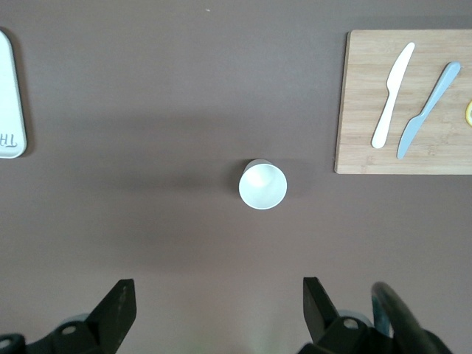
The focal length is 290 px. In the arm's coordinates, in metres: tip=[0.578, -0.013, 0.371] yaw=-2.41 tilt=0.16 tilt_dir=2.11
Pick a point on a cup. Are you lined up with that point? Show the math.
Cup: pixel (262, 182)
Where the gripper would land: (235, 154)
Error right in the image ≈ 0.049 m
Error up in the image ≈ -0.048 m
Image right, in the arm's axes = (cos(yaw), sin(yaw)) = (cos(-2.41), sin(-2.41)) = (-0.744, -0.668)
Image up, in the arm's axes = (-sin(yaw), cos(yaw)) = (0.668, -0.744)
Move = error right * image right + error up * image up = 0.049 * (-0.744, -0.668) + (-0.048) * (0.668, -0.744) = (-0.069, 0.003) m
New position = tip + move = (0.578, -0.013) + (-0.069, 0.003) = (0.509, -0.010) m
Distance to move = sqrt((-0.069)^2 + 0.003^2) = 0.069 m
Lined up (within 0.02 m)? 0.069 >= 0.02, so no
